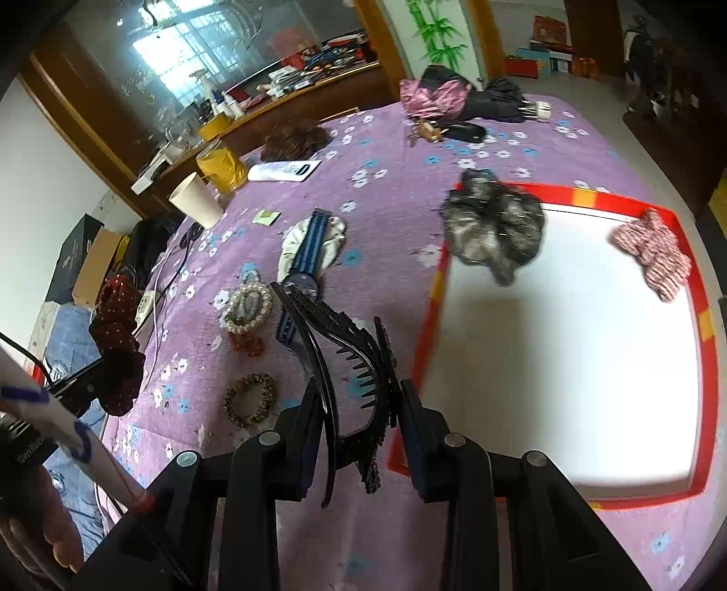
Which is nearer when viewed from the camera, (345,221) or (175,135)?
(345,221)

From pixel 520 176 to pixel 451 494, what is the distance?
1.115ft

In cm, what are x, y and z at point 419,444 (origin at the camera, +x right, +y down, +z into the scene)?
(1.9, 4.1, 8.0)

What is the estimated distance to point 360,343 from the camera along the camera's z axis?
0.379 feet

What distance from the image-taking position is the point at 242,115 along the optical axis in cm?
63.4

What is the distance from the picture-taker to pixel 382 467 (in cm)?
18.3

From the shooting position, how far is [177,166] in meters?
0.763

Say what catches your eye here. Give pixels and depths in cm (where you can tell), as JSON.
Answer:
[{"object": "tray", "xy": [575, 363], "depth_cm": 15.6}, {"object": "clip", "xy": [350, 363]}]

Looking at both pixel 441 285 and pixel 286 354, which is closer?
pixel 441 285

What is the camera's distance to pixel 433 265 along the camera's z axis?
0.252 m

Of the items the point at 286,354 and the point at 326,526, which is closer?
the point at 326,526

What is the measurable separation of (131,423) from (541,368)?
0.541 meters

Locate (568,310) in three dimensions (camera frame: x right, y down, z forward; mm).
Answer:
(164, -3, 174)

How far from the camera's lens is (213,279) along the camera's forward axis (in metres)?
0.378

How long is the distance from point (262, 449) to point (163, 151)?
1.122 metres

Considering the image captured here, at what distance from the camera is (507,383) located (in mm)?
174

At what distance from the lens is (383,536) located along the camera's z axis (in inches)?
6.13
